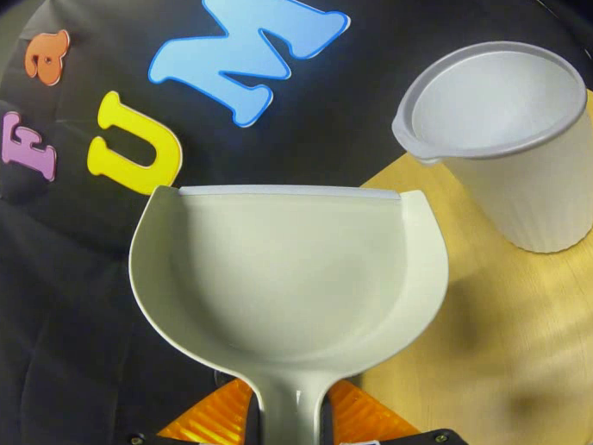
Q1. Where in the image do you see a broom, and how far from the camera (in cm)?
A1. Can't see any broom.

Q2. Please report the distance between the lens and the dustpan seen at (288, 272).
A2. 17.1 cm.

